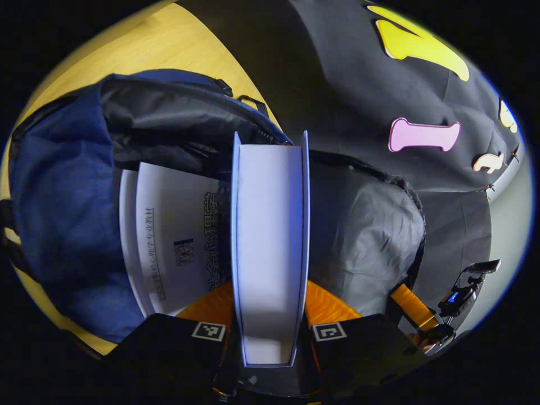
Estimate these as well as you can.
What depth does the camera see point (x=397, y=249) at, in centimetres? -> 14.8cm
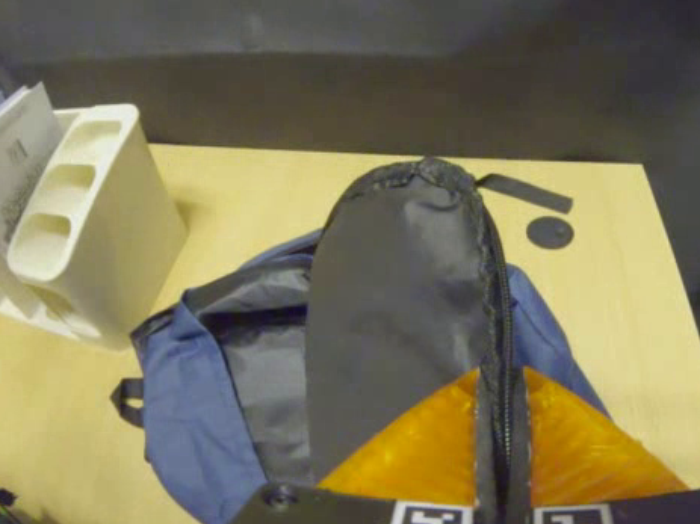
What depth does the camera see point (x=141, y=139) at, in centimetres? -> 54.4cm
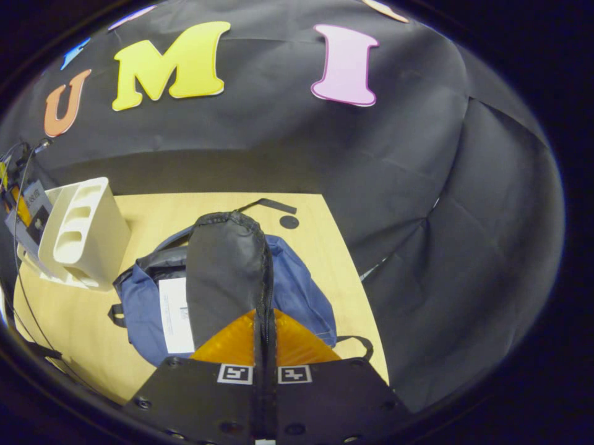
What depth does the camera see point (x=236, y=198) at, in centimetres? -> 65.2cm
